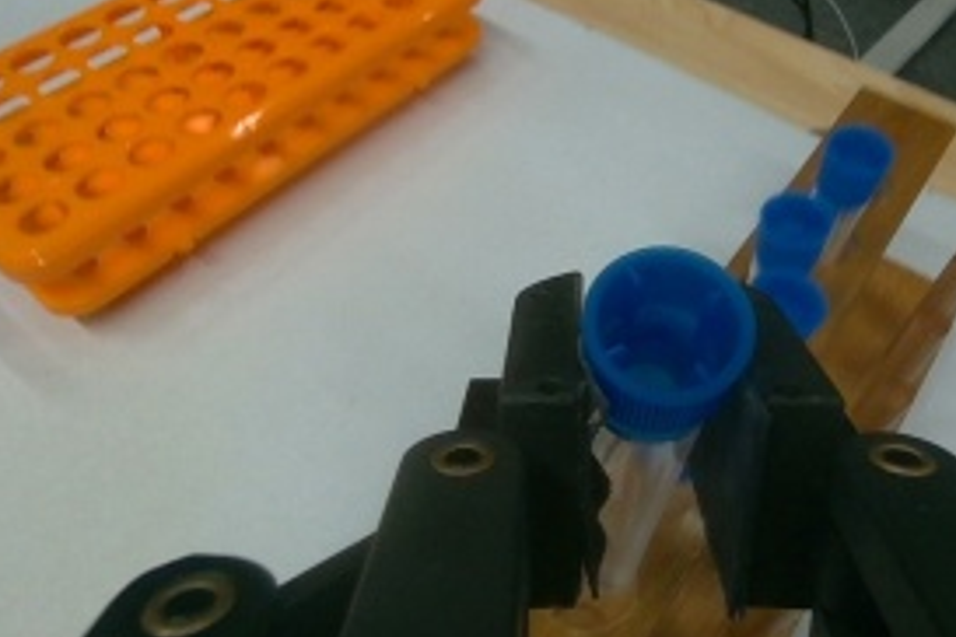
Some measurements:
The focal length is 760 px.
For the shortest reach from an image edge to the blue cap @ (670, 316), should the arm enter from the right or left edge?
right
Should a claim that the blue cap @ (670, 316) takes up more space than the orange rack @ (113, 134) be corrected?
yes
